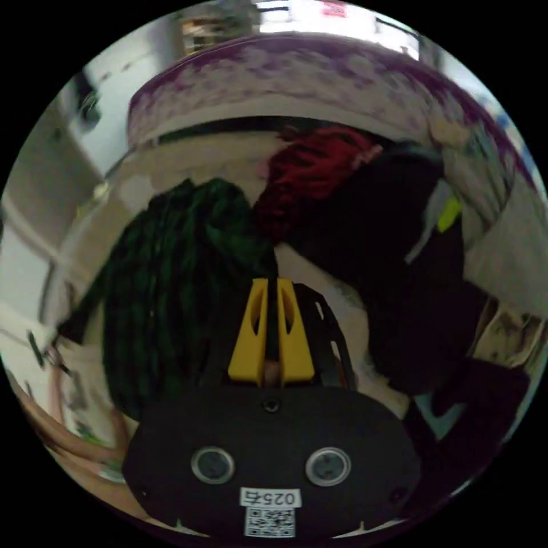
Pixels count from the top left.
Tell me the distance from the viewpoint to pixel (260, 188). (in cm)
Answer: 55.1 centimetres.
